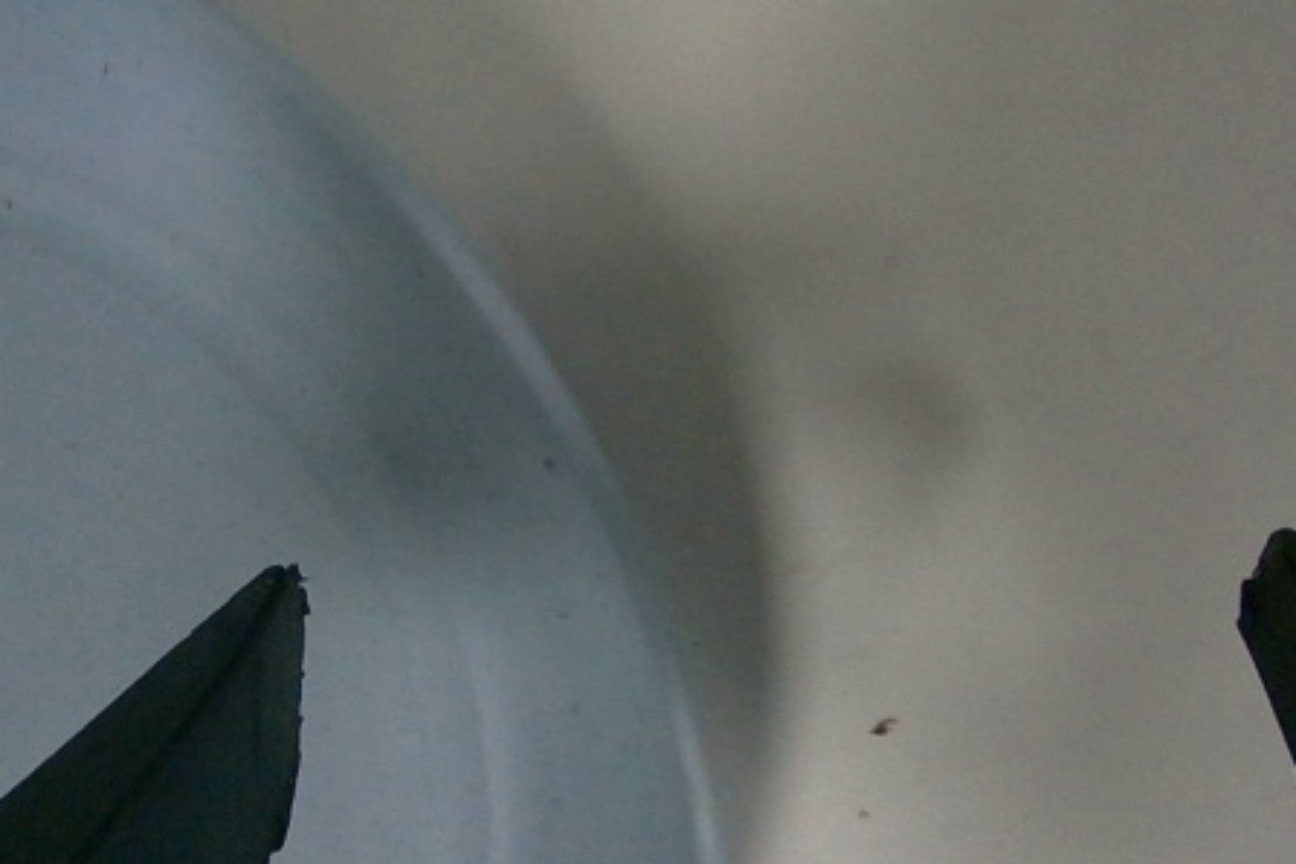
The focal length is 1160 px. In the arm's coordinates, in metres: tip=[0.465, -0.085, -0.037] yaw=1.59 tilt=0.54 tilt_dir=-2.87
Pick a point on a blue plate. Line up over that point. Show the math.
Blue plate: at (53, 474)
Where the gripper would land: (745, 506)
Gap right in the image ~ -0.083 m
Gap up in the image ~ 0.003 m
Image right, in the arm's axes = (cos(yaw), sin(yaw)) = (cos(1.59), sin(1.59)) = (-0.019, 1.000)
Image up, in the arm's axes = (-sin(yaw), cos(yaw)) = (-1.000, -0.019)
Move = gap right * image right + gap up * image up = -0.083 * (-0.019, 1.000) + 0.003 * (-1.000, -0.019) = (-0.001, -0.083) m
Target = tip + move = (0.465, -0.085) + (-0.001, -0.083) = (0.464, -0.168) m
Length of the move = sqrt((-0.001)**2 + (-0.083)**2) = 0.083 m
Lined up already (within 0.02 m)? 0.083 >= 0.02, so no
